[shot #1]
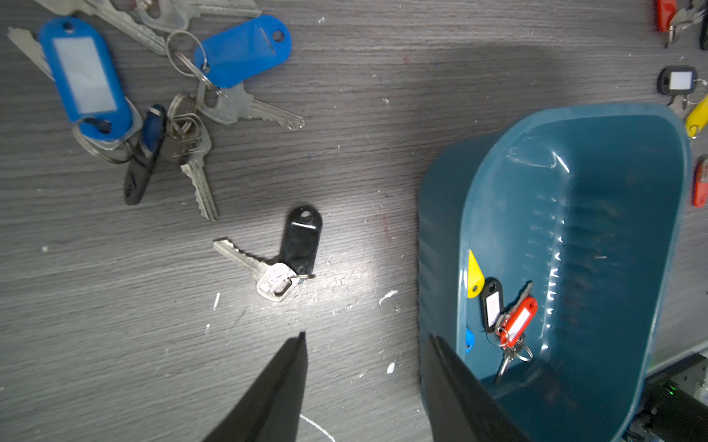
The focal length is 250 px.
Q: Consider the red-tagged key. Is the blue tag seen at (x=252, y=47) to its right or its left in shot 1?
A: left
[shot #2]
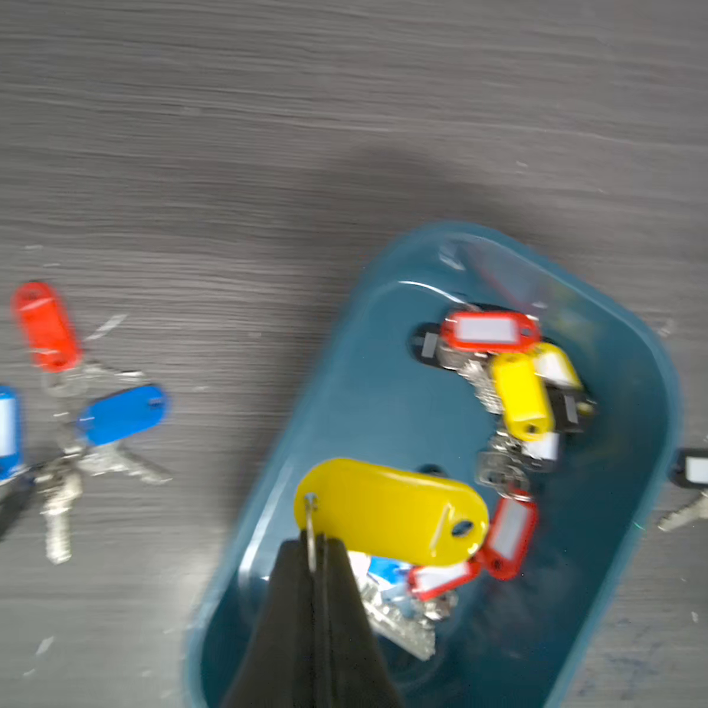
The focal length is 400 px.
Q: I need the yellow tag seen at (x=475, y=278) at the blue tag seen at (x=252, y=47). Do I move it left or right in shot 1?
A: left
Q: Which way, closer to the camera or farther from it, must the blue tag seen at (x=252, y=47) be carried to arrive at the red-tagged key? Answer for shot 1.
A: farther
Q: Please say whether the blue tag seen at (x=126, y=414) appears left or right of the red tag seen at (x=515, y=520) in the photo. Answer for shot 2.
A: left
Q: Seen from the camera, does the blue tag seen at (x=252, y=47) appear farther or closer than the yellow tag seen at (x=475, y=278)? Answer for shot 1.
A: closer
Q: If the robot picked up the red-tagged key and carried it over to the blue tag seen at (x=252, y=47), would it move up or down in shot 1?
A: up
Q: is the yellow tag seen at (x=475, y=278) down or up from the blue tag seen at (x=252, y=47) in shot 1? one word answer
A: down
